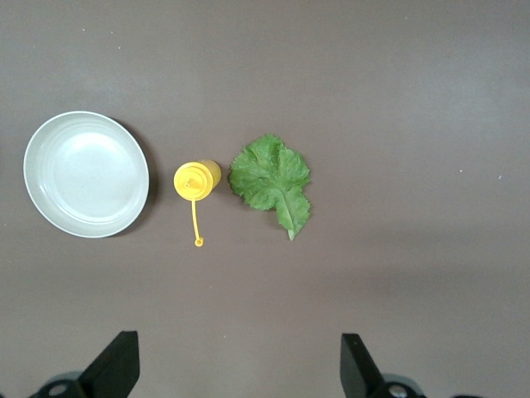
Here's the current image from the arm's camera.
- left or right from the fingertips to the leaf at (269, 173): right
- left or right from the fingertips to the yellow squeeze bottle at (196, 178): left
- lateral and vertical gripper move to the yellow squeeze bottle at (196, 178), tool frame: 7 cm to the left; 7 cm up
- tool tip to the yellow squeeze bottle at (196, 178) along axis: 26 cm
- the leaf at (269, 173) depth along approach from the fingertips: 39 cm
